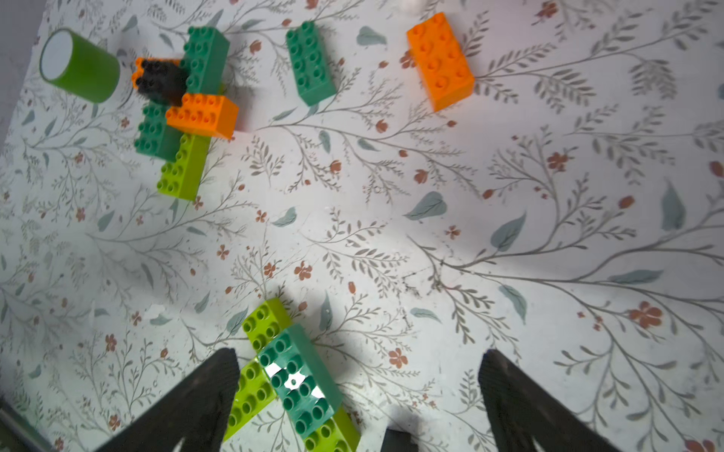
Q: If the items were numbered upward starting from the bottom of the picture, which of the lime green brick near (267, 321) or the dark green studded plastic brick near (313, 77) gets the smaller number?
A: the lime green brick
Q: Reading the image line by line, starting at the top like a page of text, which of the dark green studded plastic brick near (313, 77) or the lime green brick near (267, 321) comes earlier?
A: the dark green studded plastic brick
